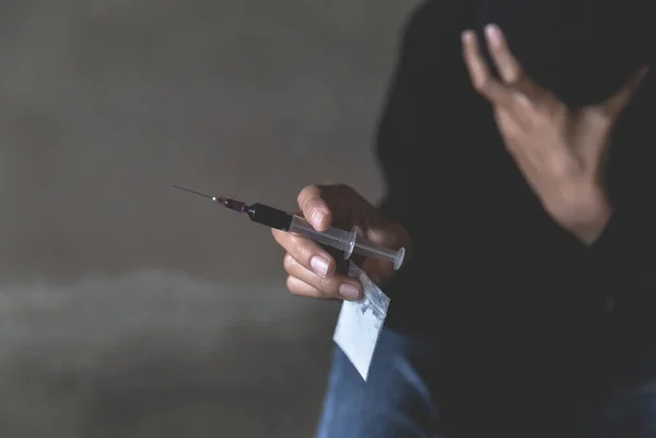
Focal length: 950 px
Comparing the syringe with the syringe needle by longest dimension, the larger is the syringe.
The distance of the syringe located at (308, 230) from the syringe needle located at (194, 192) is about 7.5 cm.
